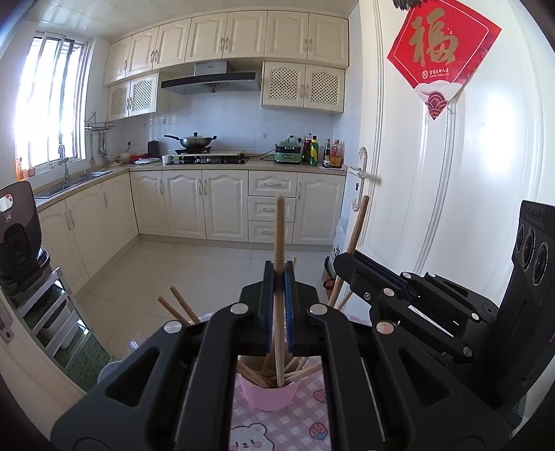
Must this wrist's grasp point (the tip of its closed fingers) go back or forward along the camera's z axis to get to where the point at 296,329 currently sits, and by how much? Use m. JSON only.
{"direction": "back", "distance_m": 0.060}

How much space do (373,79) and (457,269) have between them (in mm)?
655

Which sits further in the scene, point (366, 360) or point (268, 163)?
point (268, 163)

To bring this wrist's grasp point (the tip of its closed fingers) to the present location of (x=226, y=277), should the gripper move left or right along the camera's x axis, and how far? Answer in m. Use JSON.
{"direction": "left", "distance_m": 0.404}

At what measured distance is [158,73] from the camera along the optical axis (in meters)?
1.55

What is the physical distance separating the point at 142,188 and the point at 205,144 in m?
0.75

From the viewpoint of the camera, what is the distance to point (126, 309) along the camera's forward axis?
105.7cm

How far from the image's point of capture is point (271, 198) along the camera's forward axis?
1.79 metres

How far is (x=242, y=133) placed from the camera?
6.867ft

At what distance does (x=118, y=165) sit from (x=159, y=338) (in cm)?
250.5

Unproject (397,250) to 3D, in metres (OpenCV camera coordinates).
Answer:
(0.350, 0.108, 0.558)

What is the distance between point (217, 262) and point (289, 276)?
173.0cm

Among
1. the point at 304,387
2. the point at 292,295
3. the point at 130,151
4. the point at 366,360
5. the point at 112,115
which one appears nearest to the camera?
the point at 366,360

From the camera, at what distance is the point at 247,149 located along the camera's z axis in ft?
7.06

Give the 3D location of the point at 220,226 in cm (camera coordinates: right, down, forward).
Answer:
(-53.2, 11.7, 189.1)

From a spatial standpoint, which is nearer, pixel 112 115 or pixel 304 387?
pixel 304 387

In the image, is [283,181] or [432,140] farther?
[283,181]

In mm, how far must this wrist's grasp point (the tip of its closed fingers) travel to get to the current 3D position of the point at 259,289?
38

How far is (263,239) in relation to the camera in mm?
1939

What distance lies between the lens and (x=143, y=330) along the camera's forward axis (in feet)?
3.12

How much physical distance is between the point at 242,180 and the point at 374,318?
170.9cm

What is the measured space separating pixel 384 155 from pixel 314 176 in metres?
1.10

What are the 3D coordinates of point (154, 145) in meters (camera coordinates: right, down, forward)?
(-1.388, -0.756, 2.009)

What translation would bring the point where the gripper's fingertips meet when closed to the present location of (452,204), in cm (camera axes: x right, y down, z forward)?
(38.6, -5.6, 22.9)

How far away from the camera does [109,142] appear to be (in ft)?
5.94

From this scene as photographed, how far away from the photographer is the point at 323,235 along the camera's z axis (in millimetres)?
1920

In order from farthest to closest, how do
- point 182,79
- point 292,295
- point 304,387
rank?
point 182,79 → point 304,387 → point 292,295
